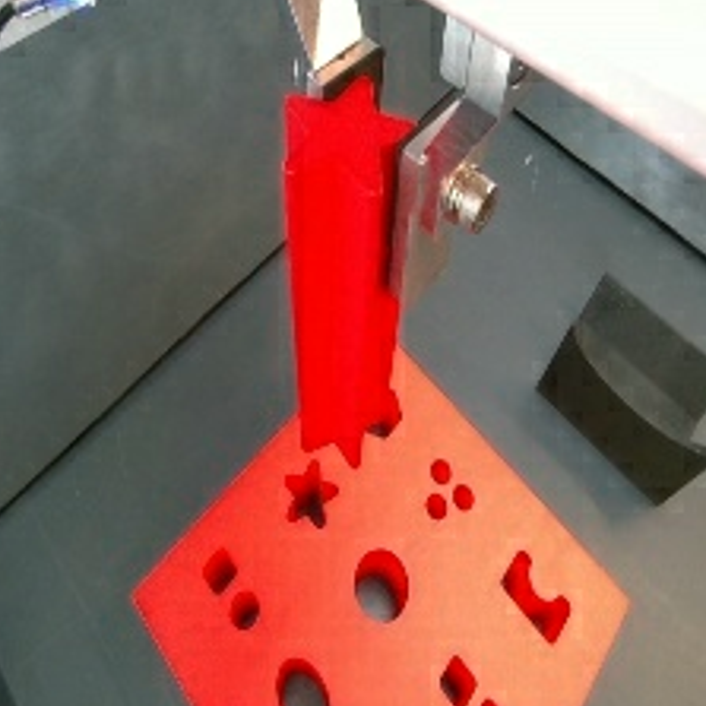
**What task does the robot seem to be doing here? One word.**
Insertion

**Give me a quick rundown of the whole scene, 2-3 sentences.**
A metal gripper is holding a long red star-shaped peg upright above a red board with variously shaped cutouts. The board sits on a dark grey surface, and a dark block with a curved cutout lies off to the right. Part of a white surface shows at the top right.

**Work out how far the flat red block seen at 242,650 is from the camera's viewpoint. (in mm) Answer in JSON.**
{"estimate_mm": 302}

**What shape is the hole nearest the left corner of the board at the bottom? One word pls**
Diamond

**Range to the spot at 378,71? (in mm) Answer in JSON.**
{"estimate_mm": 142}

